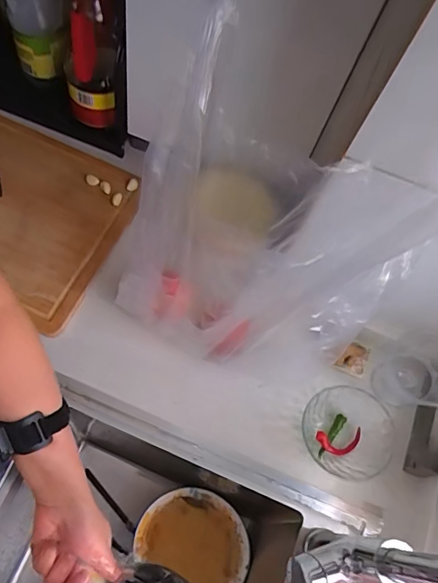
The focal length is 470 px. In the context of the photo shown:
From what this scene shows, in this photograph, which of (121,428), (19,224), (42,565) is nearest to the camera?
(42,565)

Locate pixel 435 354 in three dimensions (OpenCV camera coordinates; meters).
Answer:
(0.288, 0.089, 0.667)

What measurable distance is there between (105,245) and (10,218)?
15.0 cm

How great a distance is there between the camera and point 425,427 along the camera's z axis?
0.65 m

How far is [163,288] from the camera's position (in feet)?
1.77

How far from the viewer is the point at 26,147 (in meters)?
0.74

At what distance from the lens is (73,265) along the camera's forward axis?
0.68 meters

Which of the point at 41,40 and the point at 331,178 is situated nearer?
the point at 331,178

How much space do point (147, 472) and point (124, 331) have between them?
0.28 m

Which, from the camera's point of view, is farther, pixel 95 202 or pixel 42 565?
pixel 95 202

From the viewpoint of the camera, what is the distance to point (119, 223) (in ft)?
2.34

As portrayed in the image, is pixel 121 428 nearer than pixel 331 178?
No

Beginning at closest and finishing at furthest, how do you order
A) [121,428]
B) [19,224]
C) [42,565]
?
[42,565] < [121,428] < [19,224]

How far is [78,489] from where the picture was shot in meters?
0.45

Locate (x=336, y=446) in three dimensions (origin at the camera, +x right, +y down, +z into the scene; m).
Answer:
(0.156, 0.211, 0.639)

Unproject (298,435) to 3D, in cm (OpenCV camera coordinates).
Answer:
(10.7, 20.0, 64.9)

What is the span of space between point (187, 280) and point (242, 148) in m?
0.19

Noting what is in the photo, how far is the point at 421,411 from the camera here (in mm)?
662

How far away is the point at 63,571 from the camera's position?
426mm

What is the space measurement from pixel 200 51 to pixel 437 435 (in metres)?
0.55

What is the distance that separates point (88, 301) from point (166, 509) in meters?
0.36

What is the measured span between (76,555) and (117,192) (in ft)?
1.68

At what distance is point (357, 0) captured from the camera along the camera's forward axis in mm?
699
